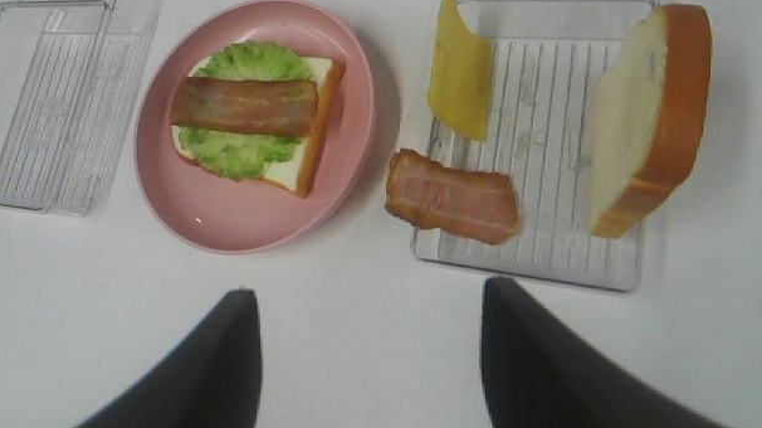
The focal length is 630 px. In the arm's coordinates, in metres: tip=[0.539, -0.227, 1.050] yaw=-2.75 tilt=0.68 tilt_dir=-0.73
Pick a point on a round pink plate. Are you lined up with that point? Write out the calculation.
Round pink plate: pixel (224, 215)
Spot straight below the gripper: (506, 322)
Error right in the image ≈ -0.213 m
Error up in the image ≈ 0.079 m
Image right, in the arm's axes = (cos(yaw), sin(yaw)) = (cos(-2.75), sin(-2.75)) = (-0.924, -0.382)
Image up, in the arm's axes = (-sin(yaw), cos(yaw)) = (0.382, -0.924)
Move = error right · image right + error up · image up = -0.213 · (-0.924, -0.382) + 0.079 · (0.382, -0.924) = (0.227, 0.008) m
Goal = tip + move = (0.539, -0.227) + (0.227, 0.008) = (0.766, -0.219) m
Length of the move = √(0.227² + 0.008²) = 0.227 m
Lined up (within 0.02 m)? 0.227 ≥ 0.02, so no
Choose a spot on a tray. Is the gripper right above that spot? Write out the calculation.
Tray: pixel (556, 35)
Spot straight below the gripper: (506, 322)
Error right in the image ≈ 0.045 m
Error up in the image ≈ 0.201 m
Image right, in the arm's axes = (cos(yaw), sin(yaw)) = (cos(-2.75), sin(-2.75)) = (-0.924, -0.382)
Image up, in the arm's axes = (-sin(yaw), cos(yaw)) = (0.382, -0.924)
Move = error right · image right + error up · image up = 0.045 · (-0.924, -0.382) + 0.201 · (0.382, -0.924) = (0.035, -0.203) m
Goal = tip + move = (0.539, -0.227) + (0.035, -0.203) = (0.574, -0.430) m
Length of the move = √(0.035² + (-0.203)²) = 0.206 m
Lined up (within 0.02 m)? 0.206 ≥ 0.02, so no
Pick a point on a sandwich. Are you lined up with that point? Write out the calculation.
Sandwich: pixel (249, 112)
Spot straight below the gripper: (506, 322)
Error right in the image ≈ -0.184 m
Error up in the image ≈ 0.156 m
Image right, in the arm's axes = (cos(yaw), sin(yaw)) = (cos(-2.75), sin(-2.75)) = (-0.924, -0.382)
Image up, in the arm's axes = (-sin(yaw), cos(yaw)) = (0.382, -0.924)
Move = error right · image right + error up · image up = -0.184 · (-0.924, -0.382) + 0.156 · (0.382, -0.924) = (0.230, -0.074) m
Goal = tip + move = (0.539, -0.227) + (0.230, -0.074) = (0.769, -0.301) m
Length of the move = √(0.230² + (-0.074)²) = 0.242 m
Lined up (within 0.02 m)? 0.242 ≥ 0.02, so no
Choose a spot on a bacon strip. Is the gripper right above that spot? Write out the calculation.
Bacon strip: pixel (467, 203)
Spot straight below the gripper: (506, 322)
Error right in the image ≈ -0.019 m
Error up in the image ≈ 0.075 m
Image right, in the arm's axes = (cos(yaw), sin(yaw)) = (cos(-2.75), sin(-2.75)) = (-0.924, -0.382)
Image up, in the arm's axes = (-sin(yaw), cos(yaw)) = (0.382, -0.924)
Move = error right · image right + error up · image up = -0.019 · (-0.924, -0.382) + 0.075 · (0.382, -0.924) = (0.046, -0.062) m
Goal = tip + move = (0.539, -0.227) + (0.046, -0.062) = (0.585, -0.289) m
Length of the move = √(0.046² + (-0.062)²) = 0.077 m
Lined up (within 0.02 m)? 0.077 ≥ 0.02, so no
